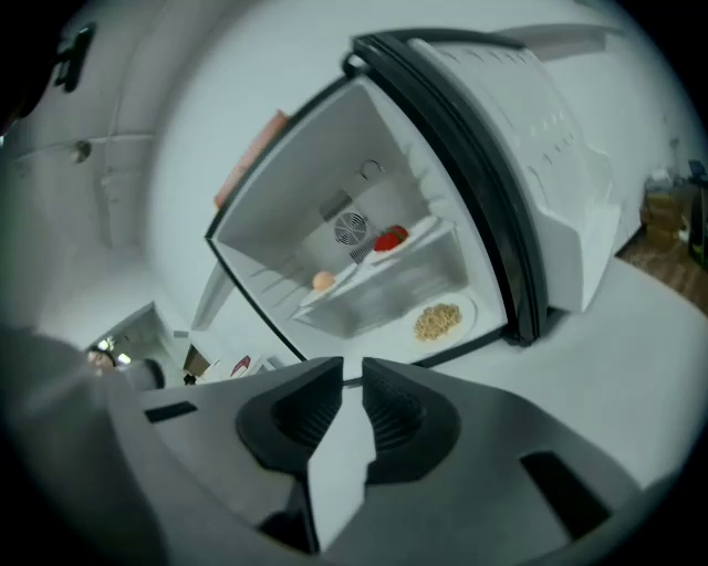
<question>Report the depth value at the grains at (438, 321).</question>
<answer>30.4 centimeters</answer>
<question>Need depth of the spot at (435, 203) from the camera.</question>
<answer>24.4 centimeters</answer>
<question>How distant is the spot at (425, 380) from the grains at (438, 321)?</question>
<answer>27.6 centimeters</answer>
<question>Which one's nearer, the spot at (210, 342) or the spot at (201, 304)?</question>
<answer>The spot at (201, 304)</answer>
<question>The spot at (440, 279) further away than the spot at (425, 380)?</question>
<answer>Yes</answer>
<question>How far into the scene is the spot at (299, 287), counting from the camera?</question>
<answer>42.1 centimeters</answer>
